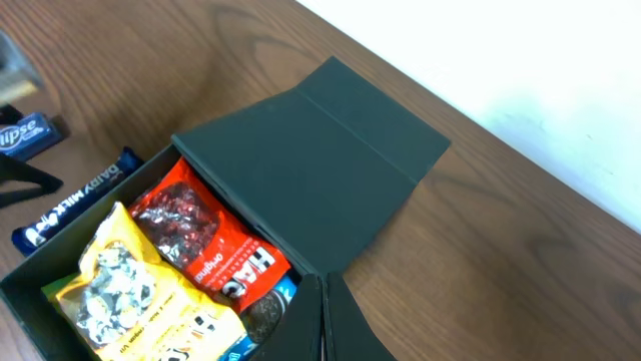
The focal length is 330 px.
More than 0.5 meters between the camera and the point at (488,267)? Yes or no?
no

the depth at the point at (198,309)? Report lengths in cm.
26.6 centimeters

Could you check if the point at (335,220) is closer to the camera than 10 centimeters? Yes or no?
no

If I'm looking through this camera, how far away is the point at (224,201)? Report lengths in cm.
34.2 centimeters

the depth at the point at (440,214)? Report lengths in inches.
14.6 inches

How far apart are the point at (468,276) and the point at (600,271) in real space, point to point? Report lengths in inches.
5.8 inches

